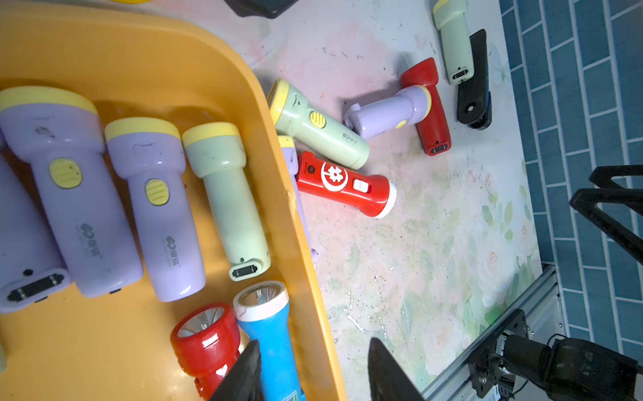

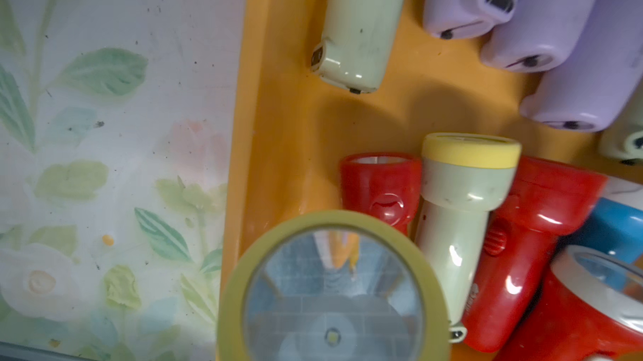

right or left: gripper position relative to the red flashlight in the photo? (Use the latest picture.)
left
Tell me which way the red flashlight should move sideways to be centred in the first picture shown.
right
